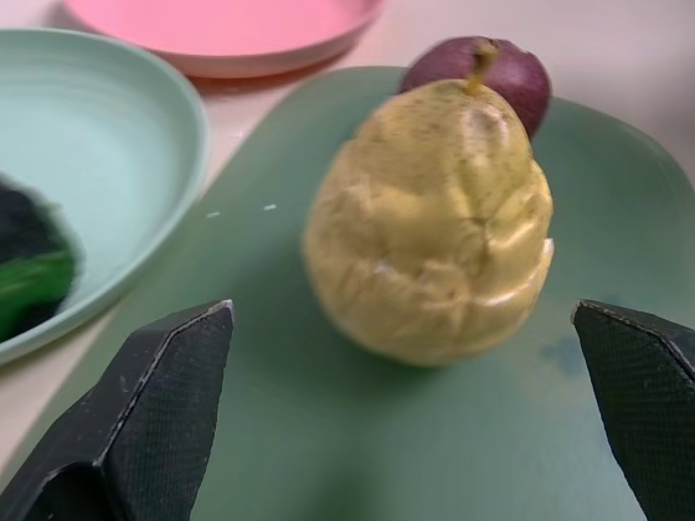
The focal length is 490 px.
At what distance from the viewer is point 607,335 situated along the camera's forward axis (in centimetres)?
8.8

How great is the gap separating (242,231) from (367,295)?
90 millimetres

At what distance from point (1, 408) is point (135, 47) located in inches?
6.59

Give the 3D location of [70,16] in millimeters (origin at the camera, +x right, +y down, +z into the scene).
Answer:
(-164, -144, 295)

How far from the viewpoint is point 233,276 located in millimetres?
179

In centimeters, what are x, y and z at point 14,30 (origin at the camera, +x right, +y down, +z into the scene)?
(-15.7, -10.8, 23.5)

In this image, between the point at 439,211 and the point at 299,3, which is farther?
the point at 299,3

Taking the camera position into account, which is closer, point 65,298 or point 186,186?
point 65,298

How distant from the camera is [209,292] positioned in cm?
17.4

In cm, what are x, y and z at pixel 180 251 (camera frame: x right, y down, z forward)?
(-6.3, -0.3, 18.7)

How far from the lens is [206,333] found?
0.086 m

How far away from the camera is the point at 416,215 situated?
0.107 metres

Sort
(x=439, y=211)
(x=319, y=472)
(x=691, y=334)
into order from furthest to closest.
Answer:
(x=319, y=472) > (x=439, y=211) > (x=691, y=334)

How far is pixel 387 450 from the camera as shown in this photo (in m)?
0.143

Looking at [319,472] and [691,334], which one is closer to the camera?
[691,334]

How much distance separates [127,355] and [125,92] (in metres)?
0.202

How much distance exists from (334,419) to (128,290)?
8.7 cm

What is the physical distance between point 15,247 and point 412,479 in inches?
5.16

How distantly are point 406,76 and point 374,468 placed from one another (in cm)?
15.2

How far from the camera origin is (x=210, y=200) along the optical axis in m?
0.205

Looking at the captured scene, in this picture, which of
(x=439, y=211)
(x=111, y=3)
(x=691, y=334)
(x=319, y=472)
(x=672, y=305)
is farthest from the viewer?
(x=111, y=3)

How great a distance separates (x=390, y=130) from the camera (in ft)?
0.377

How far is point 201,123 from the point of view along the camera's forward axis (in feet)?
0.672
